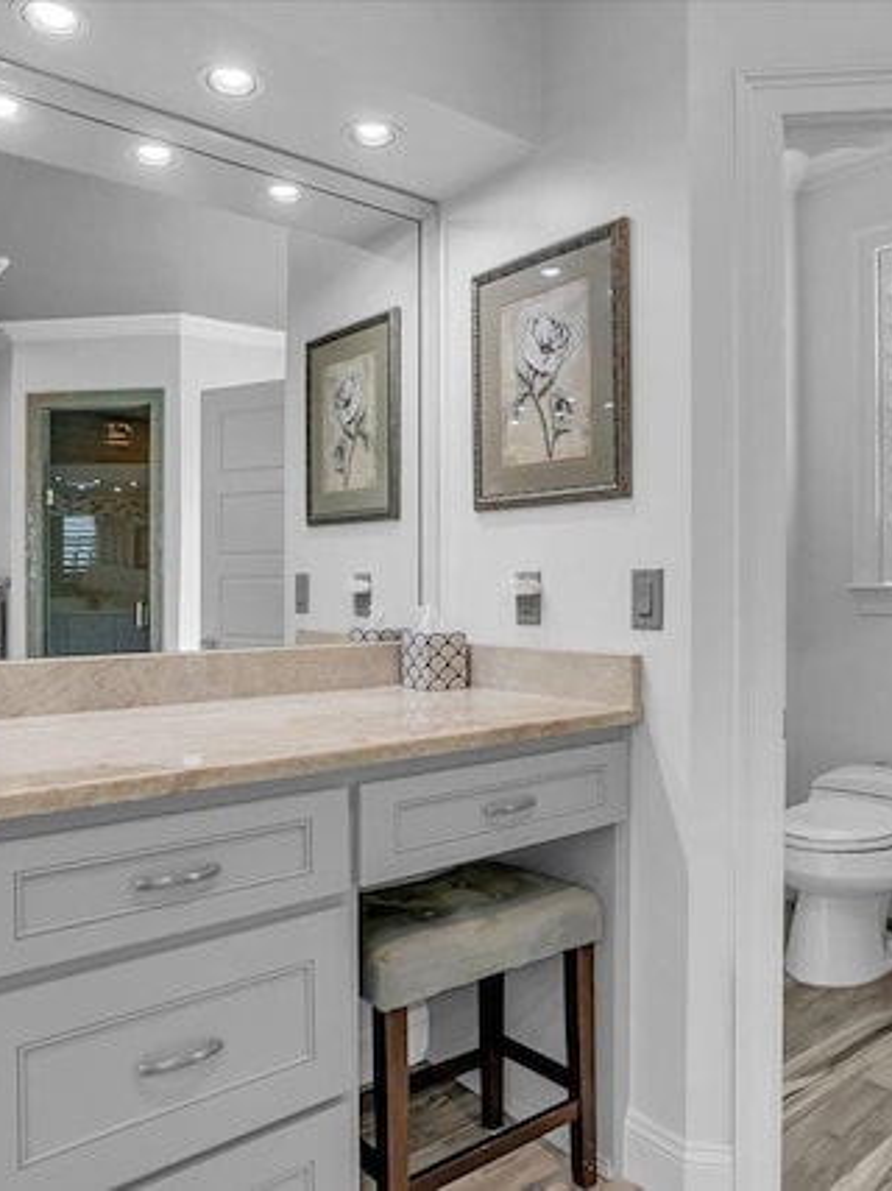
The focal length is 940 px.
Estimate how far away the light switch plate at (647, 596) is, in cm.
182.7
